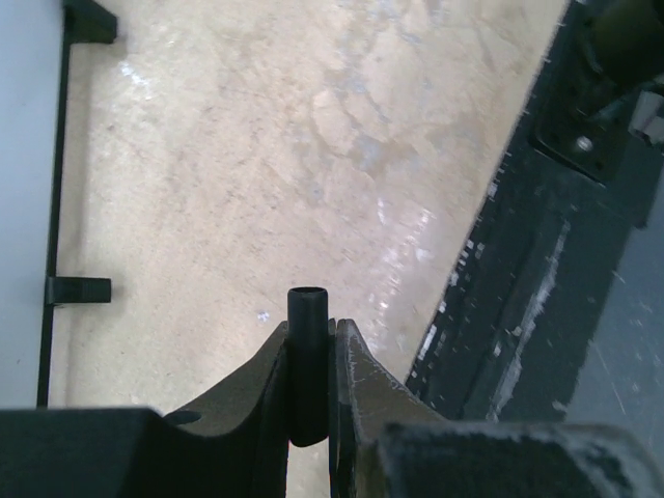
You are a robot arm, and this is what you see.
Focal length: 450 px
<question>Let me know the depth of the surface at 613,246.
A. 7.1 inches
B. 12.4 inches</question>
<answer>B</answer>
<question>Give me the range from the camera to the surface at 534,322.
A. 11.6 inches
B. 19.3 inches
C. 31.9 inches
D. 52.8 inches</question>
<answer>A</answer>
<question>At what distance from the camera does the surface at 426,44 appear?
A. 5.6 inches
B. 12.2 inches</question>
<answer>B</answer>
